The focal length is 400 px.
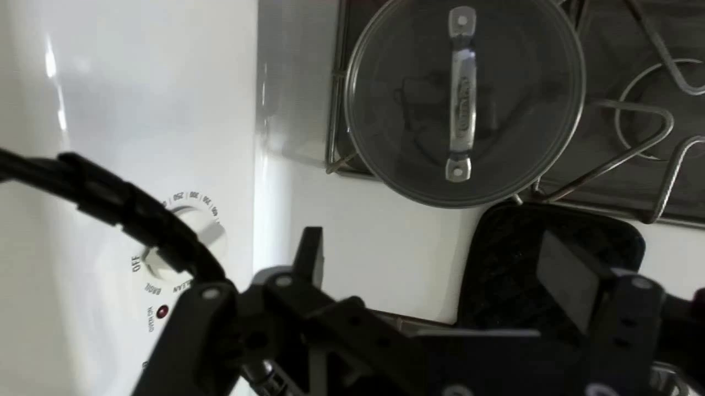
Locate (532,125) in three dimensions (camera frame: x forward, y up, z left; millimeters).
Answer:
(296, 55, -130)

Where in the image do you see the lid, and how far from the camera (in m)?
[407, 137], 0.313 m

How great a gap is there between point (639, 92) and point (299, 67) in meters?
0.335

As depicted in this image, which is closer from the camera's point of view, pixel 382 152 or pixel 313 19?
pixel 382 152

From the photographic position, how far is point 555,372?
8.3 centimetres

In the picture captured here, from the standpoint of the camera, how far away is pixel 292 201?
47.8cm

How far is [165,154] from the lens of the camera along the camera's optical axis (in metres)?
0.242

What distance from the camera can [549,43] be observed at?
27.6 centimetres

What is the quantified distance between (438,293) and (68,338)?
1.217 feet

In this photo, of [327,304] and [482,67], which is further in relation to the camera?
[482,67]

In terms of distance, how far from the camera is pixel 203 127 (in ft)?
0.873

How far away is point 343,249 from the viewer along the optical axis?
48.9 cm

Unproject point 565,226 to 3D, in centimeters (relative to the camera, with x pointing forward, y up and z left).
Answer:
(42.3, -2.9, -21.9)

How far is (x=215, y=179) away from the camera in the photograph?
288mm

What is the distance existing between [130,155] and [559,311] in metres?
0.445

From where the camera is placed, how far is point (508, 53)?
28.4 cm

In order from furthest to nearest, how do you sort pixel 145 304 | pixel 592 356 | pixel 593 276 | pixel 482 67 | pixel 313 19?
pixel 313 19, pixel 482 67, pixel 145 304, pixel 593 276, pixel 592 356

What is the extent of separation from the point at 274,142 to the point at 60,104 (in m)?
0.279
